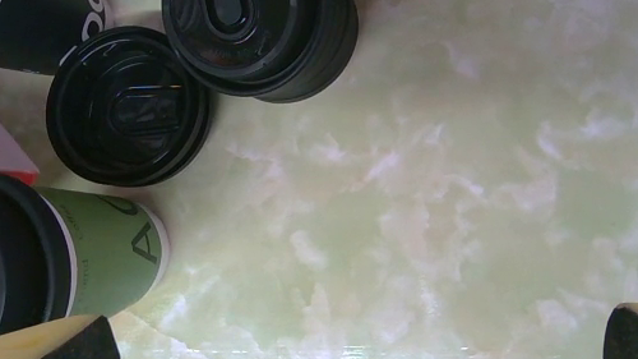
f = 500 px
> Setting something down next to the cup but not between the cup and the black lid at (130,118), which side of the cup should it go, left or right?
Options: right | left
left
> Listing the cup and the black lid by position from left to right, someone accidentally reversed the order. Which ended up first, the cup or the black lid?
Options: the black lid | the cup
the black lid
